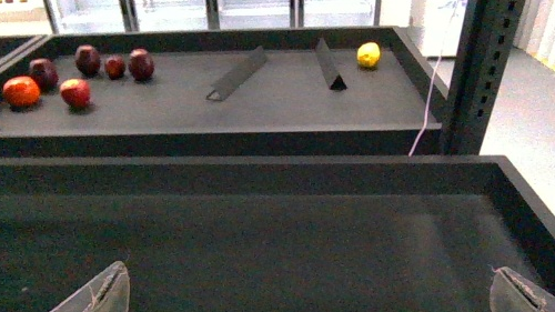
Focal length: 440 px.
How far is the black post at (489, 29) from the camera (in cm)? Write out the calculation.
Physical size ≈ 7.5 cm
Opposite edges: (464, 21), (513, 37)
Apparent size = √((513 − 464)² + (37 − 21)²) = 52 px
Distance from the camera = focal length × physical size / apparent size = 440 × 7.5 / 52 = 63.5 cm
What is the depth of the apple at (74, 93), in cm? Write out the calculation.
Physical size ≈ 7.2 cm
Opposite edges: (74, 79), (74, 108)
Apparent size = 108 − 79 = 29 px
Distance from the camera = focal length × physical size / apparent size = 440 × 7.2 / 29 = 109.2 cm
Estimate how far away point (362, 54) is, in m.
1.29
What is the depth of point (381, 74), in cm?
126.1
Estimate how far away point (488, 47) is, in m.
0.66
